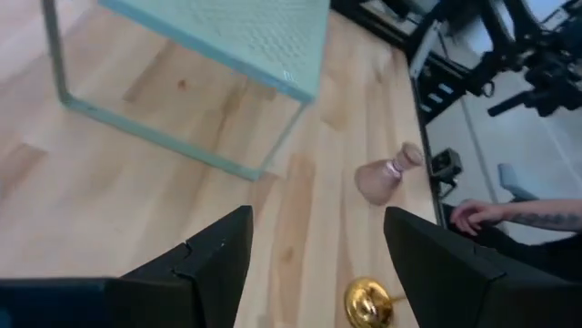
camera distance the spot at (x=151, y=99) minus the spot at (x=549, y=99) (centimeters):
-40.1
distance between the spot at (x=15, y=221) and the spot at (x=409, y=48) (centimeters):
73.8
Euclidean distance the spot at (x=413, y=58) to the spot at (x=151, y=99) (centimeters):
57.8
